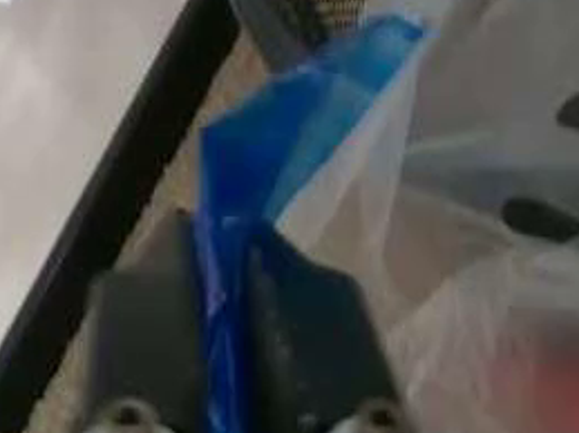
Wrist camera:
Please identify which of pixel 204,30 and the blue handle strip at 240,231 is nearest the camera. The blue handle strip at 240,231, by the look of it.
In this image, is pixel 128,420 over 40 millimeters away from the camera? yes
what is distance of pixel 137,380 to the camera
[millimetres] The depth is 97 millimeters.
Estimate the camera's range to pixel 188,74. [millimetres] It's roughly 491 millimeters from the lens.
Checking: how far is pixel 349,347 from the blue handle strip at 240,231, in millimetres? Around 30 millimeters, point to point.
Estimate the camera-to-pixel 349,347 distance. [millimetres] 108 millimeters, roughly.
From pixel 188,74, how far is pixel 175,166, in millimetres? Around 48 millimeters, point to point.
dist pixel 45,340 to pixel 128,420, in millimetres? Around 407 millimeters.
